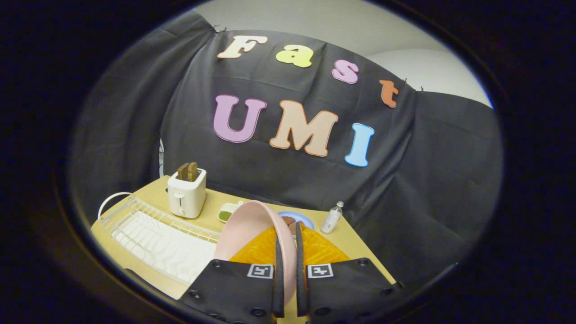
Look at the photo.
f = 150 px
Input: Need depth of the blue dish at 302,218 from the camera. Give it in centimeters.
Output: 68.6
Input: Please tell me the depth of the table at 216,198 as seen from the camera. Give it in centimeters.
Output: 69.4
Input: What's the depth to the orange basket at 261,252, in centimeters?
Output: 8.9
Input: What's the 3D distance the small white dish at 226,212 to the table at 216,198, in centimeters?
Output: 15.3
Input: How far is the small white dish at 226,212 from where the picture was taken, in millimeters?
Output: 593
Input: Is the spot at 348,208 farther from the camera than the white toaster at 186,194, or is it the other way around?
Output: spot at 348,208
